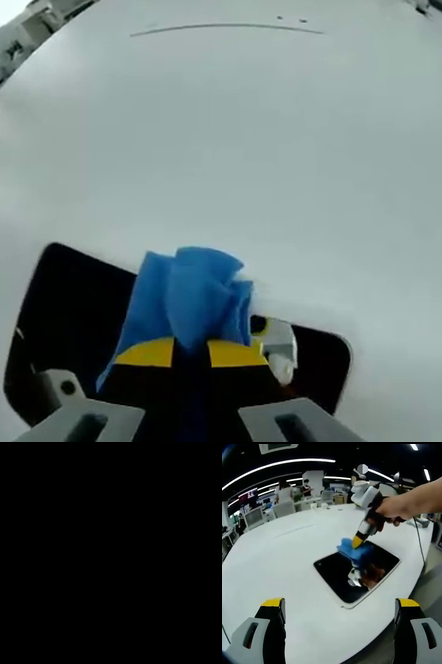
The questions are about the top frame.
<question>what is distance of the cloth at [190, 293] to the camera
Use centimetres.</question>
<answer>The depth is 10.5 centimetres.</answer>
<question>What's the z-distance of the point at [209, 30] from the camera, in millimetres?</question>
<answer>Looks like 274 millimetres.</answer>
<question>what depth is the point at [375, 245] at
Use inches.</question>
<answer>I'd estimate 5.5 inches.</answer>
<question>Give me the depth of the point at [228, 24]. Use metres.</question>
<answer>0.276 metres or so.</answer>
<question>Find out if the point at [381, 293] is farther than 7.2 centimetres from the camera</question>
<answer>Yes</answer>
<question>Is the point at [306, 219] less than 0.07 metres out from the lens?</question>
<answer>No</answer>
